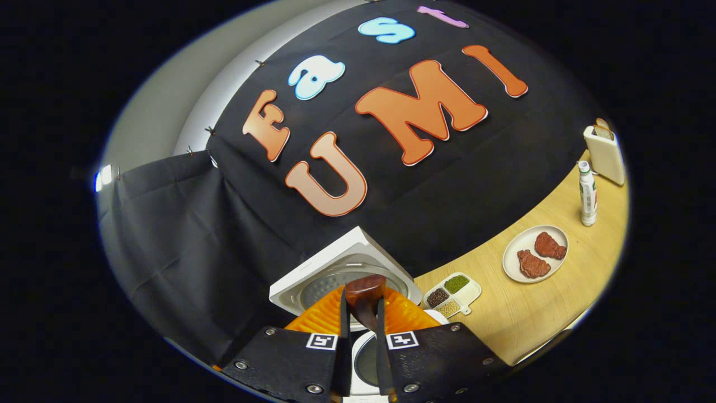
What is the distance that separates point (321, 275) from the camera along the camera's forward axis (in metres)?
0.254

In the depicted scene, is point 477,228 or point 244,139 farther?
point 244,139

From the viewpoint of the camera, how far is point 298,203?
77.2 centimetres

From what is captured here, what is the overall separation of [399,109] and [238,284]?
105.1 cm

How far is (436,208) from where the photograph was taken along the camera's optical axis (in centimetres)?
59.6

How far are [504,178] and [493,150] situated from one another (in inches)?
4.68

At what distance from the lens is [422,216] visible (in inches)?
24.60

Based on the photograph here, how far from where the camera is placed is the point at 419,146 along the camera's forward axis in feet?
1.735

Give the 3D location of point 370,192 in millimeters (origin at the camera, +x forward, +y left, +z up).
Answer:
(663, -39, 55)

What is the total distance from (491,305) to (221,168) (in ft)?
4.340

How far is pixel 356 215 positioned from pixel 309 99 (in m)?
0.575

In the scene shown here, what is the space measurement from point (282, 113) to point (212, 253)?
78.8 cm

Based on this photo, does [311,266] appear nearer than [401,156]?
Yes

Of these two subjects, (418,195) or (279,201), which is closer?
(418,195)

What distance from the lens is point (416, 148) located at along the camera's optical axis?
53.5cm

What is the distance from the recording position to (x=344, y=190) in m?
0.705

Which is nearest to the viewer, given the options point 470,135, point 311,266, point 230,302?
point 311,266

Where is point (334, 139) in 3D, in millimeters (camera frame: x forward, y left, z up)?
(616, 90, 273)

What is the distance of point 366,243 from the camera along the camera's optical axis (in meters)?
0.231

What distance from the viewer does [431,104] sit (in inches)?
18.02

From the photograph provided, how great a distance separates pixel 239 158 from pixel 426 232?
0.959 meters

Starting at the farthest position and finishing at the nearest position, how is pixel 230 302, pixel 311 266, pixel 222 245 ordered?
pixel 222 245, pixel 230 302, pixel 311 266

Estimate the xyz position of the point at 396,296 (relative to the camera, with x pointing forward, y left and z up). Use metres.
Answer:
(0.112, -0.027, -0.074)
